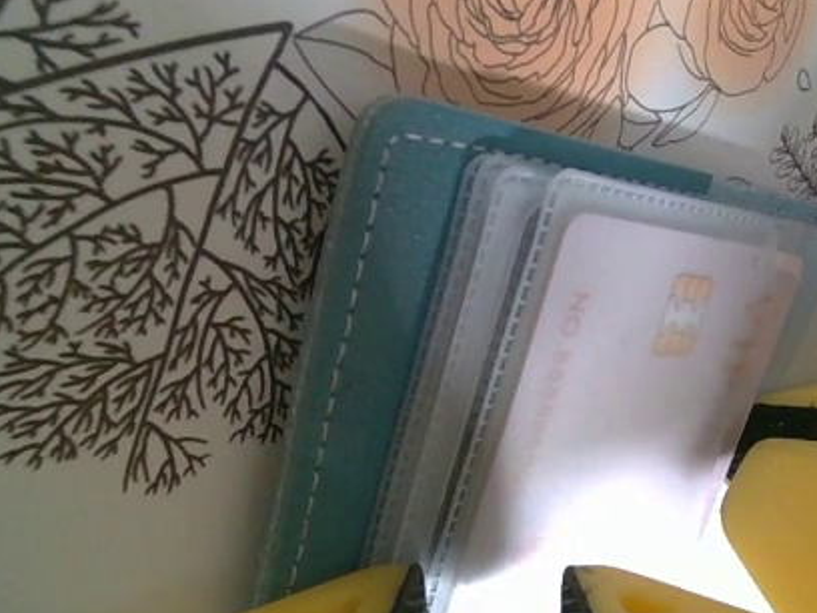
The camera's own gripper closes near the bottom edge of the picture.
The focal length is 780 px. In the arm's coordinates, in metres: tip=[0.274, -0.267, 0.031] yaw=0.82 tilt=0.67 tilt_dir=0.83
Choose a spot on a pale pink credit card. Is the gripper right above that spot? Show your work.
Pale pink credit card: pixel (635, 373)
Going straight down, the gripper lands at: (466, 573)
Gap right in the picture ≈ 0.027 m
Gap up in the picture ≈ 0.020 m
Picture right, in the arm's axes = (cos(yaw), sin(yaw)) = (cos(0.82), sin(0.82)) = (0.682, 0.731)
Picture up, in the arm's axes = (-sin(yaw), cos(yaw)) = (-0.731, 0.682)
Move = gap right × picture right + gap up × picture up = 0.027 × (0.682, 0.731) + 0.020 × (-0.731, 0.682) = (0.004, 0.033) m
New position = tip + move = (0.274, -0.267) + (0.004, 0.033) = (0.278, -0.234) m
Distance to move = √(0.004² + 0.033²) = 0.033 m
Lined up (within 0.02 m)? 0.033 ≥ 0.02, so no
